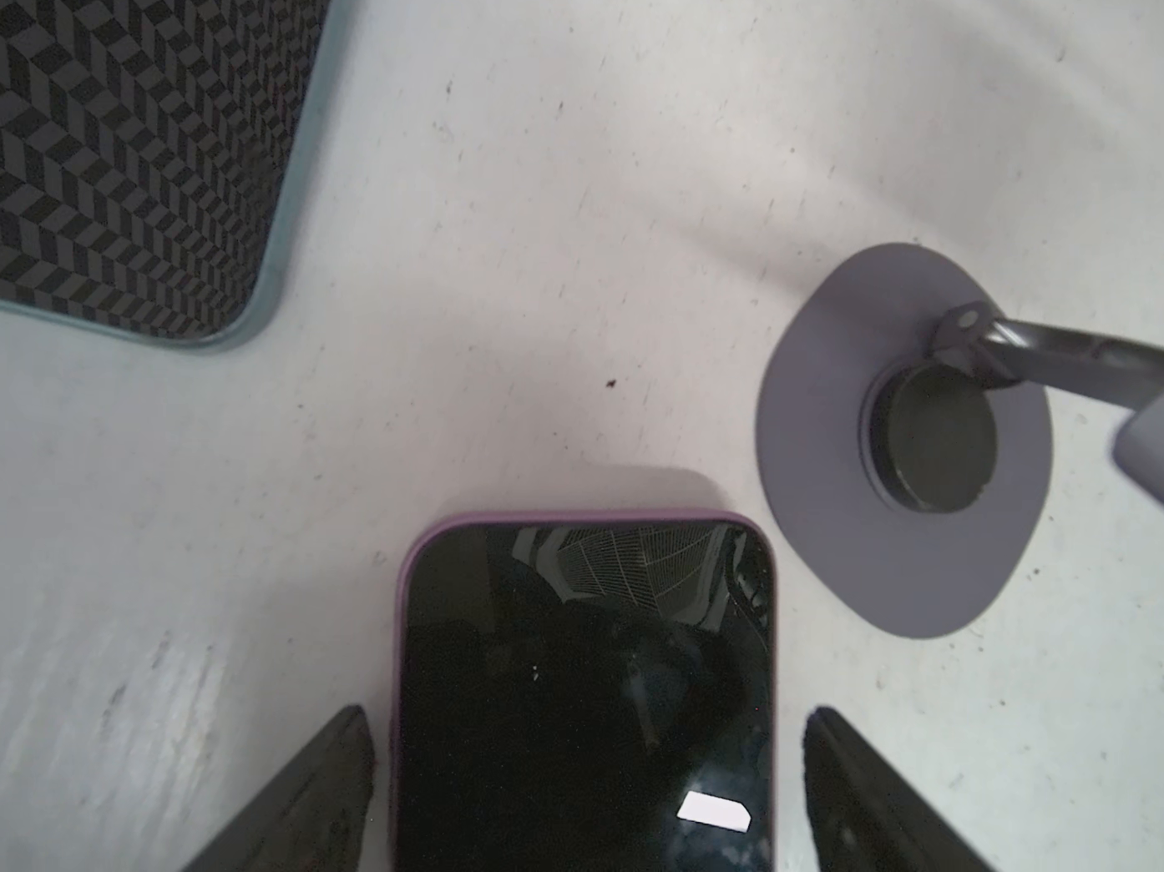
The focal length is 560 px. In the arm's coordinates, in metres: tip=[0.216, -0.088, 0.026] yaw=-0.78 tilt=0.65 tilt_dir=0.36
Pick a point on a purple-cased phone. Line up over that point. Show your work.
Purple-cased phone: at (586, 695)
Where the gripper would land: (547, 704)
Gap right in the image ≈ 0.008 m
Gap up in the image ≈ 0.001 m
Image right, in the arm's axes = (cos(yaw), sin(yaw)) = (cos(-0.78), sin(-0.78)) = (0.711, -0.703)
Image up, in the arm's axes = (-sin(yaw), cos(yaw)) = (0.703, 0.711)
Move = gap right × image right + gap up × image up = 0.008 × (0.711, -0.703) + 0.001 × (0.703, 0.711) = (0.006, -0.005) m
Target = tip + move = (0.216, -0.088) + (0.006, -0.005) = (0.222, -0.093) m
Distance to move = √(0.006² + (-0.005)²) = 0.008 m
Lined up before moving (within 0.02 m)? 0.008 < 0.02, so yes
